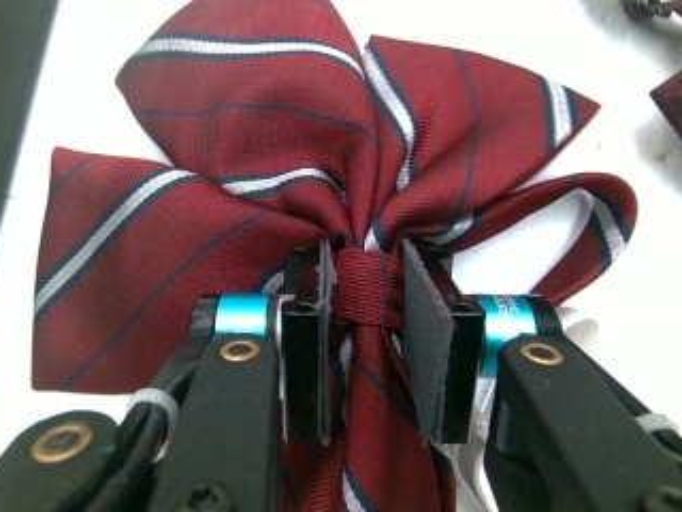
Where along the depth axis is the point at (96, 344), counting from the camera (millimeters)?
100 mm.

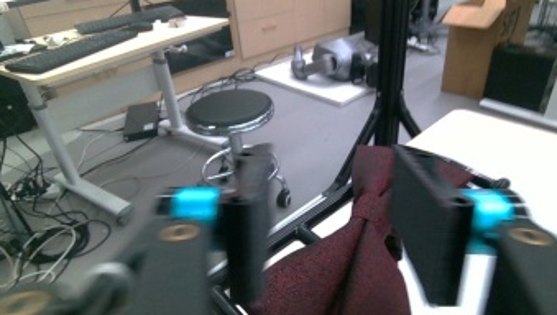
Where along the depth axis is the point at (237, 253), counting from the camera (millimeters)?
89 mm.

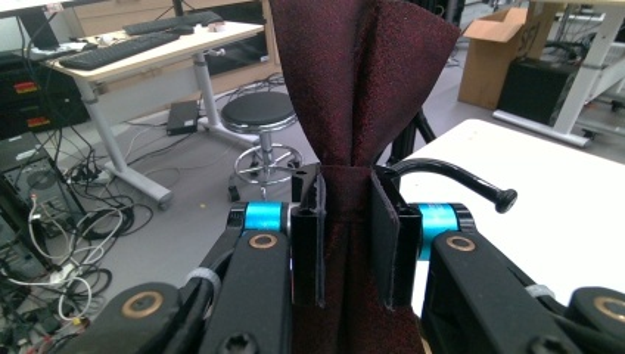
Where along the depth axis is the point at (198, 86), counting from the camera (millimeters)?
1780 mm.

